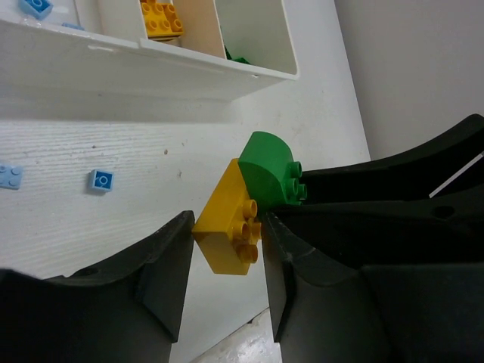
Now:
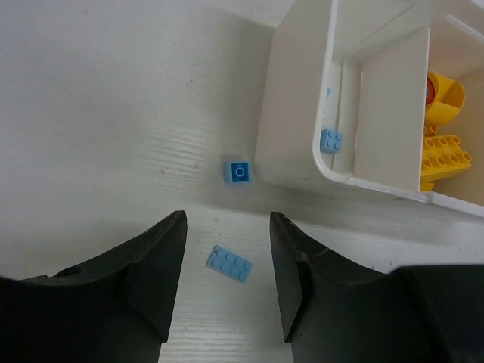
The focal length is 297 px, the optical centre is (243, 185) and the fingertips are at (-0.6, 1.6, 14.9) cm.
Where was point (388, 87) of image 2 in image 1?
out of view
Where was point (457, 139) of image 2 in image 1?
[173, 8]
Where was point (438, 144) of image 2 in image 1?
[154, 10]
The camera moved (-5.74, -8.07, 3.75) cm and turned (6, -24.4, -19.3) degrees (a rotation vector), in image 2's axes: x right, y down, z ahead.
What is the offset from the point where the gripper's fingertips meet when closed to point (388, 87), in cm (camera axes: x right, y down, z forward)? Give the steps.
In image 1: out of view, so can't triangulate
Depth ≈ 23.5 cm
Right of the camera ≈ 11.6 cm
Down from the camera ≈ -7.9 cm
Offset = (right, down, depth) − fingertips = (11.6, -7.9, 23.5) − (-0.6, 1.6, 14.9) = (12.2, -9.5, 8.6) cm
If I closed now, would that point be between the fingertips? no
